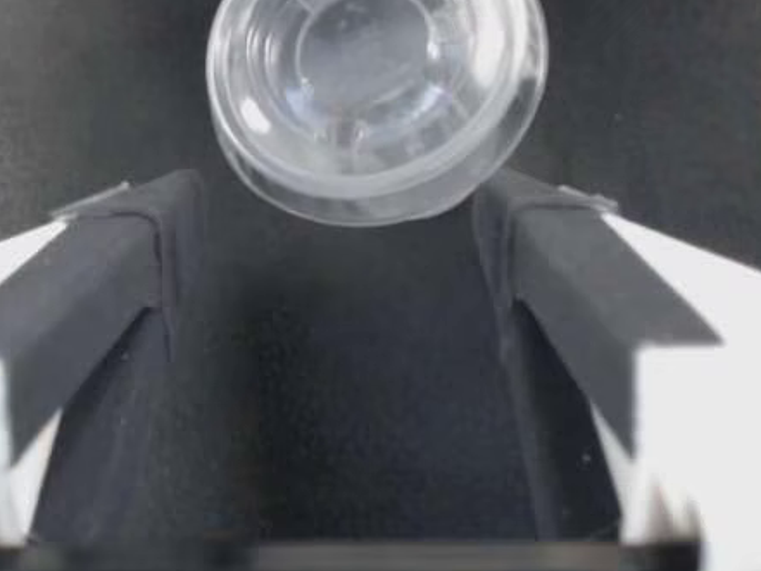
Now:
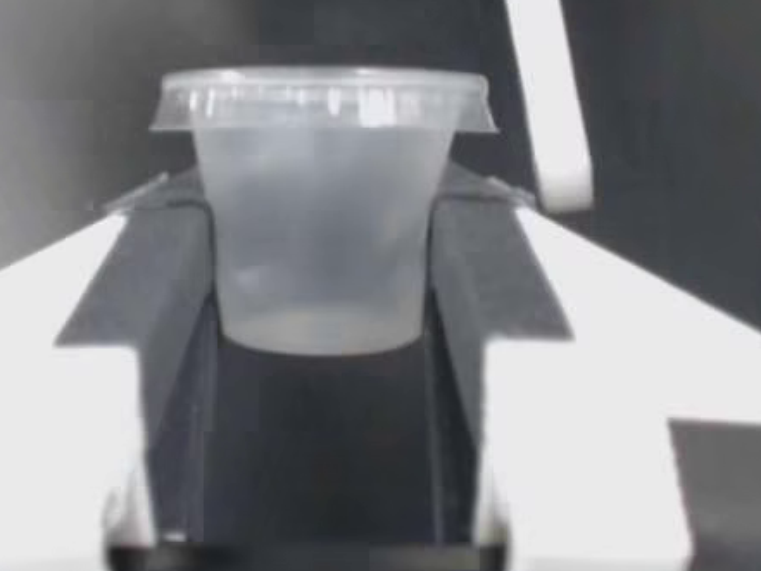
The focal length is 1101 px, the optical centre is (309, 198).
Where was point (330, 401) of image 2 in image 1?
[264, 327]
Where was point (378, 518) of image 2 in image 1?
[325, 451]
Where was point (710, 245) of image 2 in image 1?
[674, 112]
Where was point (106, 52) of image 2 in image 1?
out of view
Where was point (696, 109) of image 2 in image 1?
out of view
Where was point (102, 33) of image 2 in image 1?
out of view
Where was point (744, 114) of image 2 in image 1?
out of view
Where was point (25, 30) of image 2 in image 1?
out of view
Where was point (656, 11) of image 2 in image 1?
out of view
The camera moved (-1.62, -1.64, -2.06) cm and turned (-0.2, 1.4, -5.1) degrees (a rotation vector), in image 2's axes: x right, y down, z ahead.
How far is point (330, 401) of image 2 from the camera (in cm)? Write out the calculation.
Match in image 1: (264, 327)
Lens distortion: small
Without the rotation = (264, 327) rotated by (0.2, -1.4, 5.1) degrees = (226, 318)
Shift in x = 226 - 330 = -104 px
Pixels from centre = 226 - 309 = -83 px
Depth = (focal length · move right - pixels from centre · move ahead) / shift = (1101 · (-1.62) - (-83) · (-2.06)) / (-104) = (-1783.62 - 170.98) / (-104) = -1954.6 / (-104) = 18.8 cm
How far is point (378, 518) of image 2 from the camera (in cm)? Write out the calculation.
Match in image 1: (325, 451)
Lens distortion: small
Without the rotation = (325, 451) rotated by (0.2, -1.4, 5.1) degrees = (276, 446)
Shift in x = 276 - 378 = -102 px
Pixels from centre = 276 - 309 = -33 px
Depth = (focal length · move right - pixels from centre · move ahead) / shift = (1101 · (-1.62) - (-33) · (-2.06)) / (-102) = (-1783.62 - 67.98) / (-102) = -1851.6 / (-102) = 18.2 cm
